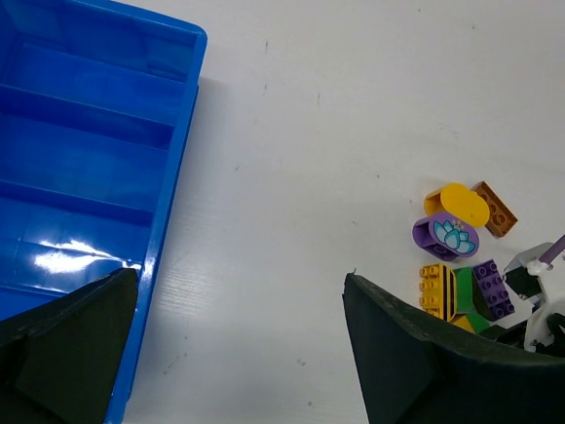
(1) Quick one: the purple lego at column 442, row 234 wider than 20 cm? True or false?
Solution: False.
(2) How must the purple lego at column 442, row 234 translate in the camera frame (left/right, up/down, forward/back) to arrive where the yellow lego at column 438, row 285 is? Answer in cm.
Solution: 0.9 to the left, 5.3 down, 0.9 back
